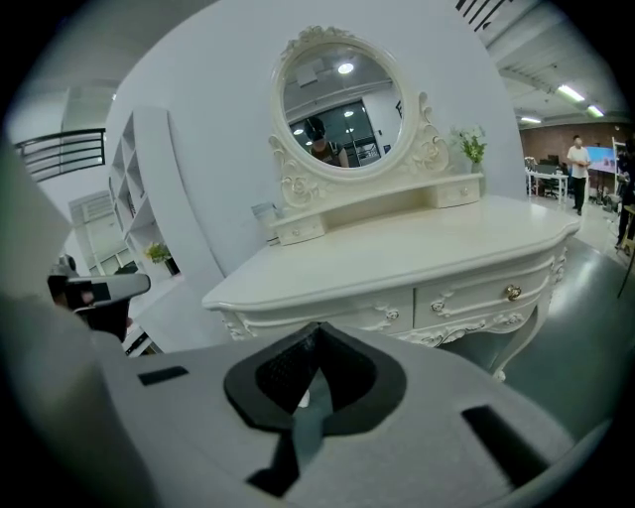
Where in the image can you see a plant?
(472, 147)

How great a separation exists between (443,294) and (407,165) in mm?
458

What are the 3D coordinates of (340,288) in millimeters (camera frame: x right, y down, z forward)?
(32, 60, 217)

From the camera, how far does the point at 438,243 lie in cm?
22.7

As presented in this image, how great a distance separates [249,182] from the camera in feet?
2.092

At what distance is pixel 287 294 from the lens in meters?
0.243

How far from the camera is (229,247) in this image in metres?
0.811

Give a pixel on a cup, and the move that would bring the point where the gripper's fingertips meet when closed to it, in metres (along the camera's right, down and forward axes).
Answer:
(264, 210), offset (-0.215, -0.206, 0.467)

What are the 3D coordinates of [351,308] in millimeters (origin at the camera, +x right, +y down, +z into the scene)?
(56, 103, 243)

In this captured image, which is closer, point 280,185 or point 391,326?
point 391,326

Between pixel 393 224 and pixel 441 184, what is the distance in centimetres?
20.4

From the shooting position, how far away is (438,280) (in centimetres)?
18.2

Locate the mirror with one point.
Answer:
(341,93)

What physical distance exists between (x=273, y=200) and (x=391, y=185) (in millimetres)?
500

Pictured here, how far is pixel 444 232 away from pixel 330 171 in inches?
16.30

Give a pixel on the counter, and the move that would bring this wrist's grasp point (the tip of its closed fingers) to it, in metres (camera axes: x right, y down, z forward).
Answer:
[428,243], offset (0.209, -0.062, 0.134)

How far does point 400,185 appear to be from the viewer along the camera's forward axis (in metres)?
0.474

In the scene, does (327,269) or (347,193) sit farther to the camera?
(347,193)

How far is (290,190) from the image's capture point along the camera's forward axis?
0.567m

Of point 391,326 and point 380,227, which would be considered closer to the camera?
point 391,326

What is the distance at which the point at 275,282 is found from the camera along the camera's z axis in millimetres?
300
